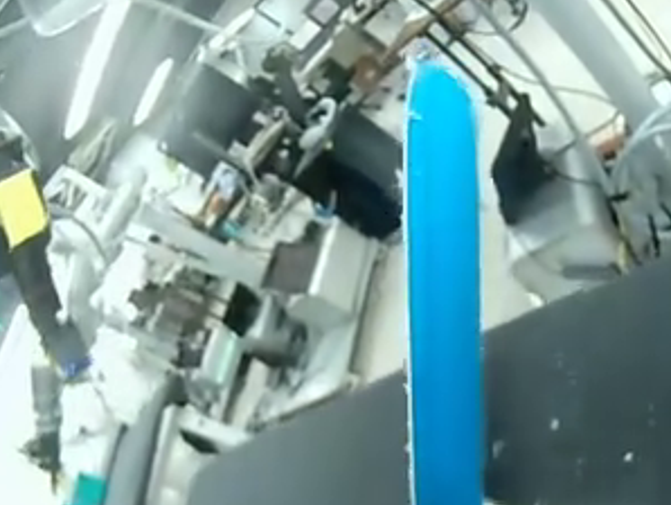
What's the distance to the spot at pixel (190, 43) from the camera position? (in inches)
About 231.9 inches.
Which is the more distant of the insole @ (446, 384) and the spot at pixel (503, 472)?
The spot at pixel (503, 472) is the more distant one.
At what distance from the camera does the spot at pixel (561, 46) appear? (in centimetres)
The camera is 204.4 centimetres from the spot at pixel (561, 46).
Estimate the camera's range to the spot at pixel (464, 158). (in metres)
It's roughly 0.072 metres from the lens.
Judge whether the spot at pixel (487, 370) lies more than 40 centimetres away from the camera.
No.
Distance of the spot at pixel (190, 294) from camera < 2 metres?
No.
